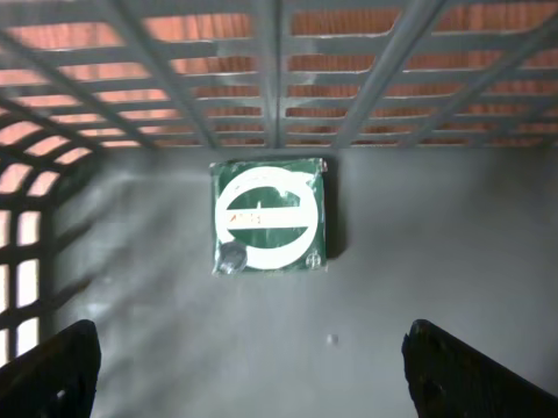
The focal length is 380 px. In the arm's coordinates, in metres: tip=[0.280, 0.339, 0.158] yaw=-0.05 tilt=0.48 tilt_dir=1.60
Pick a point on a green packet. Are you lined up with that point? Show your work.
Green packet: pixel (266, 192)
Spot straight below the gripper: (255, 273)
Offset right in the image ≈ 0.006 m
Offset up in the image ≈ 0.046 m
Image right, in the arm's axes = (cos(yaw), sin(yaw)) = (cos(-0.05), sin(-0.05)) = (0.999, -0.050)
Image up, in the arm's axes = (-sin(yaw), cos(yaw)) = (0.050, 0.999)
Move = offset right × image right + offset up × image up = 0.006 × (0.999, -0.050) + 0.046 × (0.050, 0.999) = (0.008, 0.046) m
Goal = tip + move = (0.280, 0.339) + (0.008, 0.046) = (0.288, 0.385) m
Distance to move = √(0.008² + 0.046²) = 0.047 m
Lined up (within 0.02 m)? 0.047 ≥ 0.02, so no
